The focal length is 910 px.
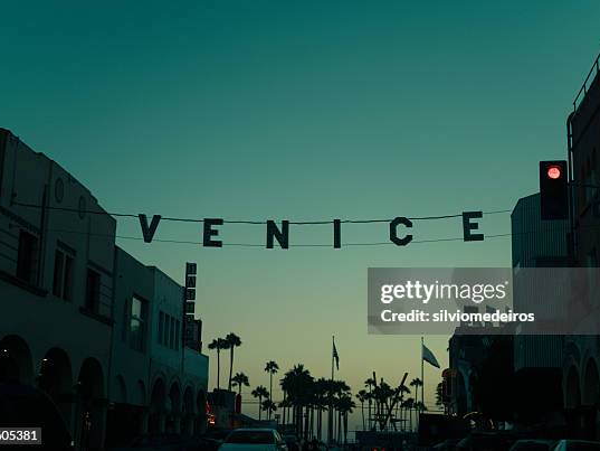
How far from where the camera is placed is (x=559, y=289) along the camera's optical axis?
155 feet

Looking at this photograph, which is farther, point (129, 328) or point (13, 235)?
point (129, 328)

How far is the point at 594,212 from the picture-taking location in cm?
1957

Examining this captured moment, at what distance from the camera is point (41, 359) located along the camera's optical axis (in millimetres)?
28430

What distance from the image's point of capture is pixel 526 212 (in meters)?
58.5

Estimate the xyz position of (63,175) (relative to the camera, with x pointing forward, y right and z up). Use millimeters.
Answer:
(31040, -8096, 1718)

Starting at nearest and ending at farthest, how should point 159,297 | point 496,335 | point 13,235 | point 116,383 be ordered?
point 13,235 → point 116,383 → point 159,297 → point 496,335

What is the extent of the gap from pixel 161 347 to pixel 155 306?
252 cm

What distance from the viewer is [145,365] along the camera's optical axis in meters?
42.4

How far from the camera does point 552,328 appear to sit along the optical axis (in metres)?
51.5

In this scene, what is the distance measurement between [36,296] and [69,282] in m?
3.60

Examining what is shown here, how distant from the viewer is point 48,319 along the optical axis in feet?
95.9

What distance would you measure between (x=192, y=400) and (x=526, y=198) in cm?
2485

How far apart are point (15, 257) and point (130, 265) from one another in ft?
42.8

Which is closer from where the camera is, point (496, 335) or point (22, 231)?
point (22, 231)

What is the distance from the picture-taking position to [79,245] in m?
32.9

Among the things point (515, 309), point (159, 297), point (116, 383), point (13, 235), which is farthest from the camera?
point (515, 309)

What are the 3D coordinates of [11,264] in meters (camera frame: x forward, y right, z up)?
(26.75, -8.49, -1.15)

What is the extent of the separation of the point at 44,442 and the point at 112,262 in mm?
29634

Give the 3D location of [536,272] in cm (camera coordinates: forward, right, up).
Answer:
(5462, 1430, -283)

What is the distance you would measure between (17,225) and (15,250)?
2.42ft

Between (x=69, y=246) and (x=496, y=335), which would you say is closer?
(x=69, y=246)

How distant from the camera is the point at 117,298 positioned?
3799 cm
